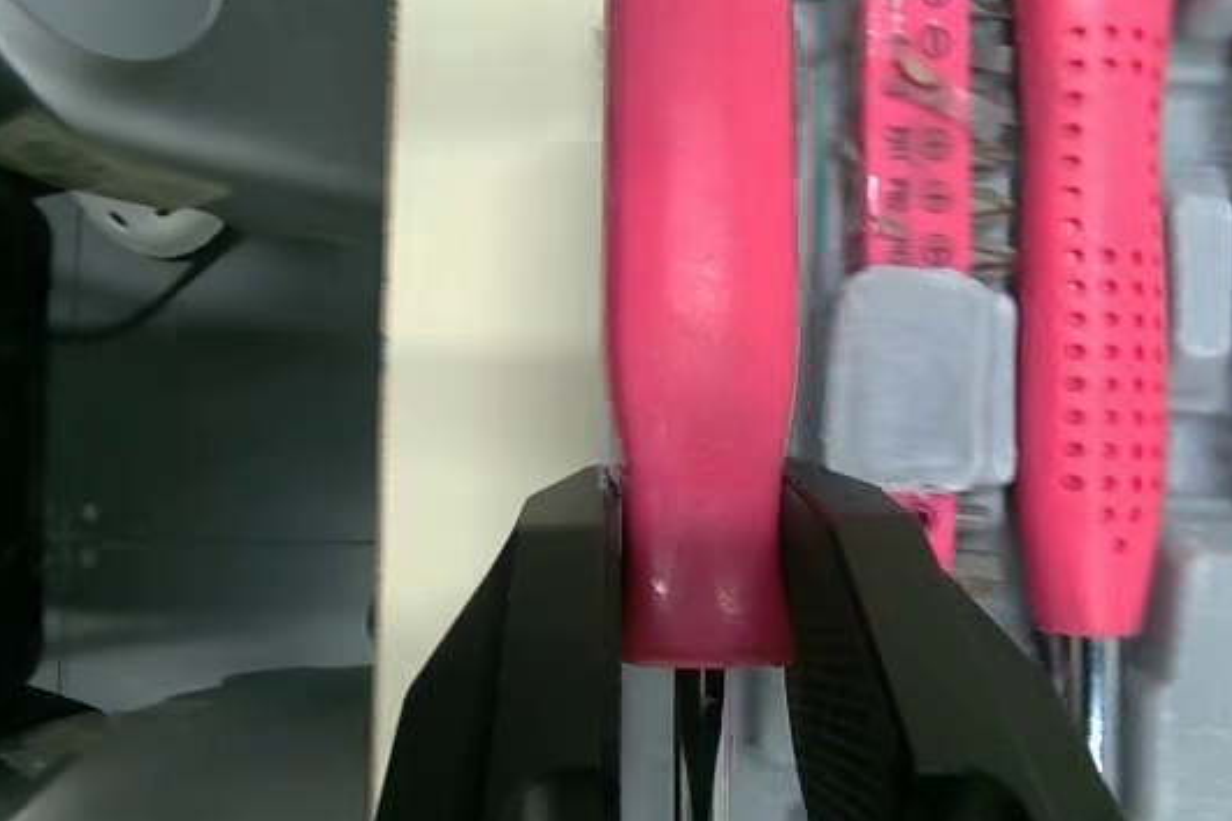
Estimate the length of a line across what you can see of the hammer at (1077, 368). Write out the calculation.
Real size: about 2.0 cm
Endpoints: (1022, 368), (1165, 368)
Size in pixels = 1165 - 1022 = 143 px
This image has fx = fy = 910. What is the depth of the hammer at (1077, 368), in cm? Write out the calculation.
Depth = focal length * real size / size in pixels = 910 * 2.0 / 143 = 12.7 cm
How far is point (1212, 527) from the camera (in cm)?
13.4
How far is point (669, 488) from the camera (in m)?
0.086
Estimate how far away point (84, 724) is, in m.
0.229
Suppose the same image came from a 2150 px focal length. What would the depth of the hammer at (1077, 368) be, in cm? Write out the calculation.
Depth = focal length * real size / size in pixels = 2150 * 2.0 / 143 = 30.1 cm
